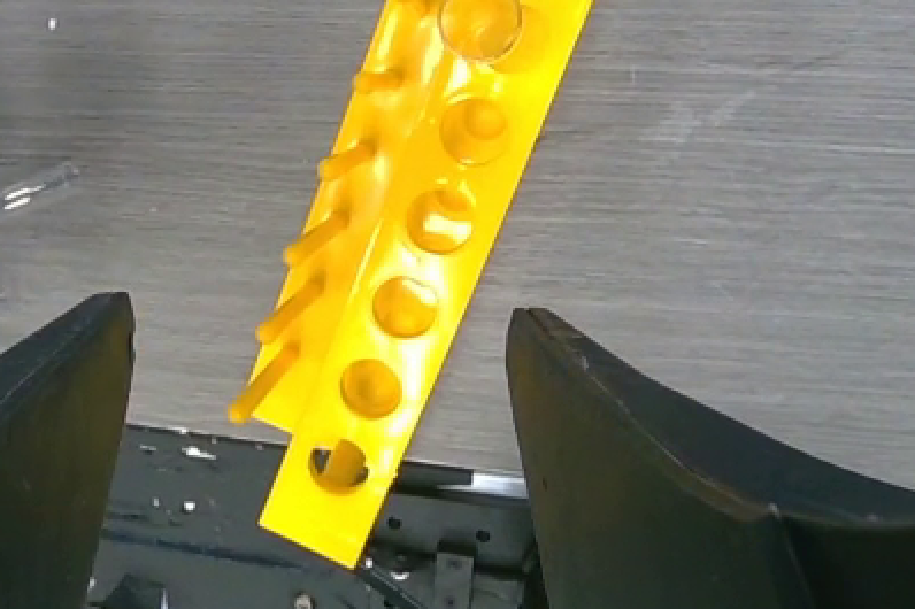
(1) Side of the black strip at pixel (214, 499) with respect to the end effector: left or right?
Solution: left
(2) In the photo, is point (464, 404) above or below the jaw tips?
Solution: below
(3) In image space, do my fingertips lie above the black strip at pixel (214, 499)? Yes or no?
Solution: yes
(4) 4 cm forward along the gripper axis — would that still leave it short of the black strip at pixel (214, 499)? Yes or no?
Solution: yes
